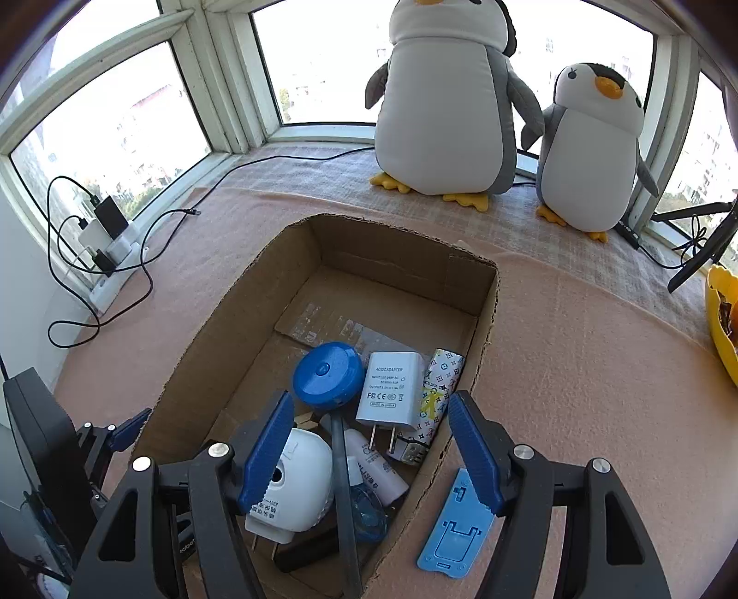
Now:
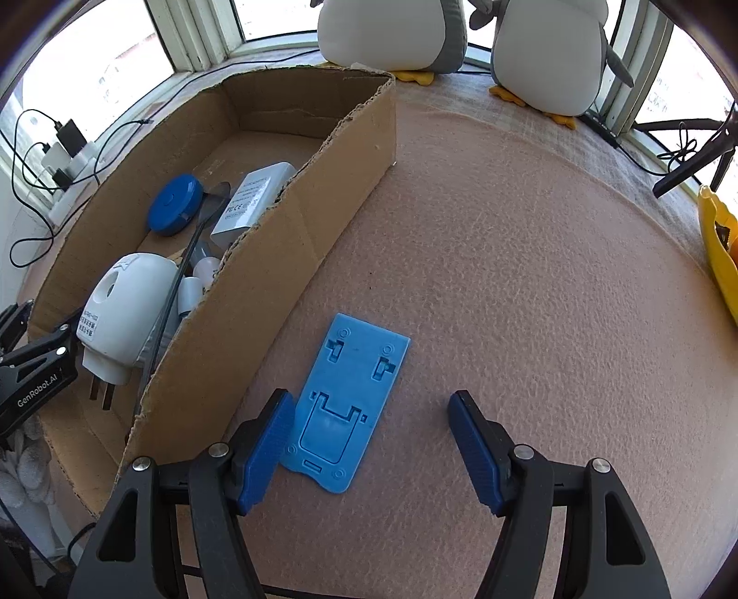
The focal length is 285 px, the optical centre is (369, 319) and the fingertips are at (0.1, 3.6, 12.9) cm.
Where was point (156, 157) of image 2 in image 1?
[250, 300]
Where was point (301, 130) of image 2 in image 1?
[390, 281]
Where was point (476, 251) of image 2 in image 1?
[544, 404]
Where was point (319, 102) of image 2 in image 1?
[416, 264]
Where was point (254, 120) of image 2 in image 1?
[340, 260]
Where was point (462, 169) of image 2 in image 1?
[531, 325]
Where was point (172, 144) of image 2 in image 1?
[264, 285]
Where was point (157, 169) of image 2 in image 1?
[252, 312]
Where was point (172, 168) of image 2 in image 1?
[265, 310]
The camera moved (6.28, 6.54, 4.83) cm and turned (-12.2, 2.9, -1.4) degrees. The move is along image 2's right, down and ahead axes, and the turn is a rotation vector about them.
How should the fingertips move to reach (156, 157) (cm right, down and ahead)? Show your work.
Match in image 1: (250, 300)
Lens distortion: too large to triangulate
Estimated depth ≈ 14.5 cm
Right of the camera ≈ -16.5 cm
Down from the camera ≈ -12.5 cm
From the fingertips = (right, down, depth) − fingertips = (-16.5, -12.5, 14.5) − (0.1, 3.6, 12.9) = (-16.6, -16.1, 1.6) cm
Between the fingers? no
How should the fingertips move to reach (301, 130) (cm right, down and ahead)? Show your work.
Match in image 1: (390, 281)
Lens distortion: too large to triangulate
Estimated depth ≈ 18.0 cm
Right of the camera ≈ -5.3 cm
Down from the camera ≈ -14.6 cm
From the fingertips = (right, down, depth) − fingertips = (-5.3, -14.6, 18.0) − (0.1, 3.6, 12.9) = (-5.4, -18.2, 5.1) cm
Between the fingers? no
